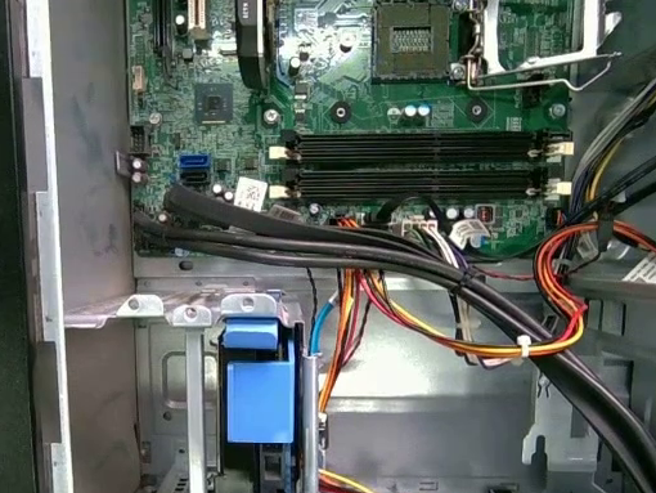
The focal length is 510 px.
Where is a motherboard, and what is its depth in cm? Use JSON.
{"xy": [300, 110], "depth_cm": 28.4}
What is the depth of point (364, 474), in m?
0.326
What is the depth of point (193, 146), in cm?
28.9
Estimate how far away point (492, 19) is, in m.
0.268
